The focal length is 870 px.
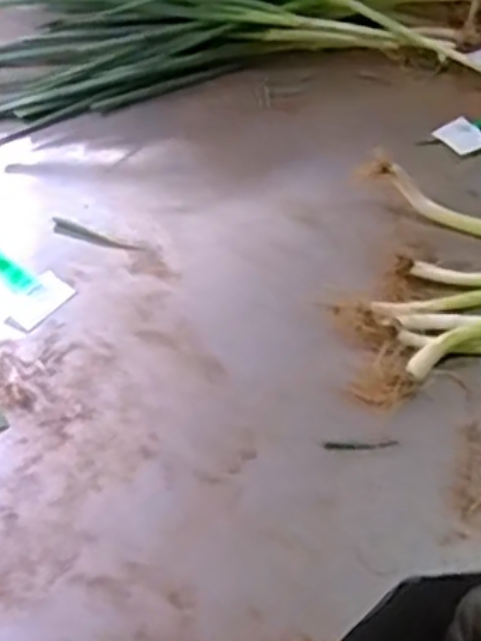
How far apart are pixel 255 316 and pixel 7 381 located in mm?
229

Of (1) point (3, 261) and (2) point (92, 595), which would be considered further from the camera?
(1) point (3, 261)

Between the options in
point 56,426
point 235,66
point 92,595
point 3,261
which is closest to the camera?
point 92,595

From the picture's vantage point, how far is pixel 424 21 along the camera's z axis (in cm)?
99.0

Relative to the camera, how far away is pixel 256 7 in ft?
3.108

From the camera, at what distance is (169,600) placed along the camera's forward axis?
69.2cm

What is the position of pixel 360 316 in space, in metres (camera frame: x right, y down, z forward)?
(0.108, -0.004, 0.781)

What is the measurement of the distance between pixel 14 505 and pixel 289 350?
0.261 metres

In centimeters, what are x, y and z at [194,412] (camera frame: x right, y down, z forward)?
(-3.9, 7.7, 75.5)

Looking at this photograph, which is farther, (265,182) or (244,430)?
(265,182)

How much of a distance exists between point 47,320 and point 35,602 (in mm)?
255

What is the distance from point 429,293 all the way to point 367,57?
0.351 meters

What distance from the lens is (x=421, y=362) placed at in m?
0.746

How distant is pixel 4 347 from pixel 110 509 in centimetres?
19.4

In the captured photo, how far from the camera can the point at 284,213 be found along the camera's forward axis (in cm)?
88.7

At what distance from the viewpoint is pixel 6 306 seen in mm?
840

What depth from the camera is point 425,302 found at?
78.2 centimetres

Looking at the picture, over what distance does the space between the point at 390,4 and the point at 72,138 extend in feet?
1.303

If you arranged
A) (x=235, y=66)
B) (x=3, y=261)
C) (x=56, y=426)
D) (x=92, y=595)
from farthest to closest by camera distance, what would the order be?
(x=235, y=66), (x=3, y=261), (x=56, y=426), (x=92, y=595)

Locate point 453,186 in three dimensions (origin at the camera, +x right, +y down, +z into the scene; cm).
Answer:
(21.8, -13.6, 87.3)

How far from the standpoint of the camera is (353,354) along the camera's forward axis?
76.3 cm

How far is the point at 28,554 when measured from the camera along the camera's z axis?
71.2cm

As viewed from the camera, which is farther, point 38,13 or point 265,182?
point 38,13
